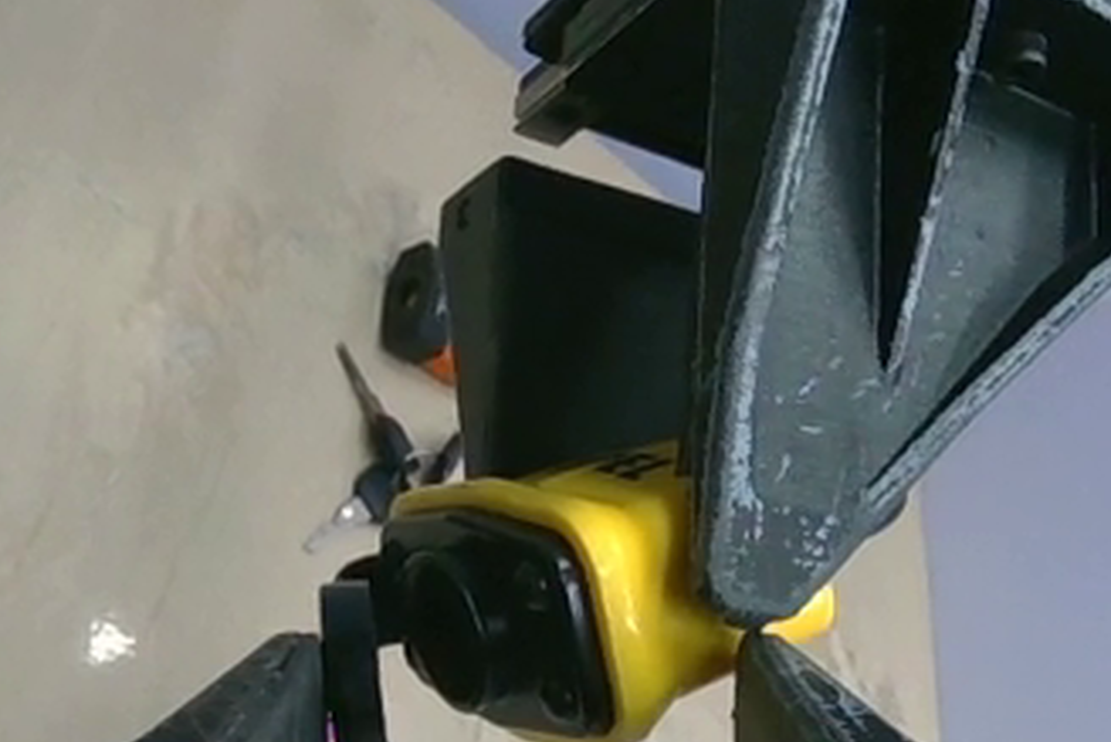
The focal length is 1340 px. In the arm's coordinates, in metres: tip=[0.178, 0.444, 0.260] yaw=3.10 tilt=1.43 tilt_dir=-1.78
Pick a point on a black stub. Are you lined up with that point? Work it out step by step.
Black stub: at (347, 601)
Going straight down, the gripper lands at: (529, 662)
Offset right in the picture ~ -0.018 m
Offset up in the picture ~ 0.005 m
Picture right, in the arm's axes = (cos(yaw), sin(yaw)) = (cos(3.10), sin(3.10)) = (-0.999, 0.042)
Picture up, in the arm's axes = (-sin(yaw), cos(yaw)) = (-0.042, -0.999)
Move = offset right * picture right + offset up * picture up = -0.018 * (-0.999, 0.042) + 0.005 * (-0.042, -0.999) = (0.018, -0.006) m
Goal = tip + move = (0.178, 0.444) + (0.018, -0.006) = (0.196, 0.438) m
Length of the move = sqrt(0.018**2 + (-0.006)**2) = 0.019 m
Lined up (within 0.02 m)? 0.019 < 0.02, so yes
